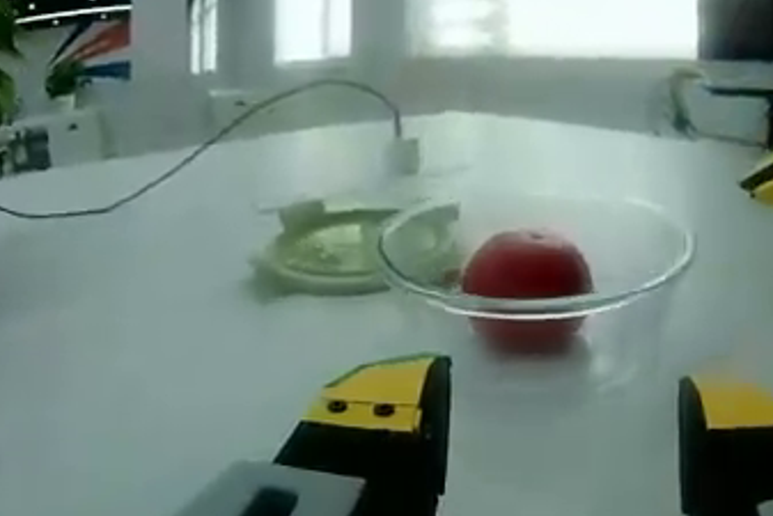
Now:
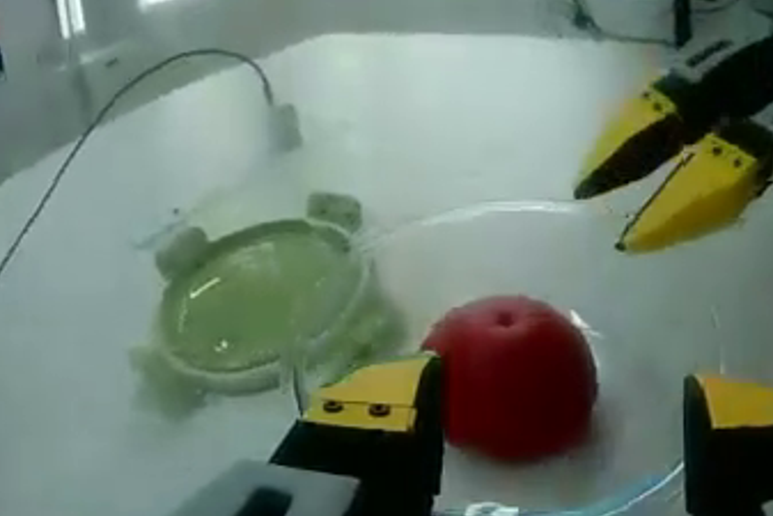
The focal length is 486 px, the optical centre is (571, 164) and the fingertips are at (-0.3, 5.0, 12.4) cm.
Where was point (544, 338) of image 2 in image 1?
[564, 252]
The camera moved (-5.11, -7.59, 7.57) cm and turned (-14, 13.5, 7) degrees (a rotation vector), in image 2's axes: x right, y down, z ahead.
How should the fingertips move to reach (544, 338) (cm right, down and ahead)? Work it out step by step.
In image 1: (564, 252)
Lens distortion: small
Without the rotation = (564, 252) rotated by (14, -13.5, -7) degrees = (451, 140)
Parallax in y = 140 - 338 = -198 px
Pixels from centre = 140 - 164 = -24 px
Depth = (focal length * move down - pixels from centre * move ahead) / parallax = (486 * (-7.59) - (-24) * 7.57) / (-198) = (-3688.74 - (-181.68)) / (-198) = -3507.06 / (-198) = 17.7 cm
Right of the camera ~ -1.0 cm
Down from the camera ~ 6.6 cm
Offset = (right, down, depth) - fingertips = (-1.0, 6.6, 17.7) - (-0.3, 5.0, 12.4) = (-0.7, 1.6, 5.3) cm
If I closed now, would that point be between the fingertips? no
